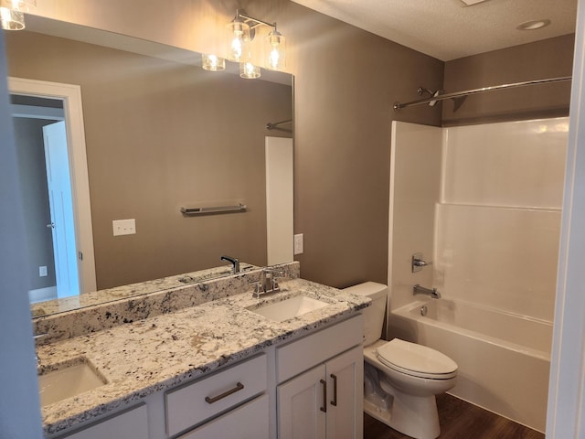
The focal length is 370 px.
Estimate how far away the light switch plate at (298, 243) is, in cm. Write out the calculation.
Endpoints: (298, 233), (298, 254)
Real span: about 12.3 cm
Span in pixels = 254 - 233 = 21 px
Depth = focal length * real span / span in pixels = 370 * 12.3 / 21 = 216.7 cm
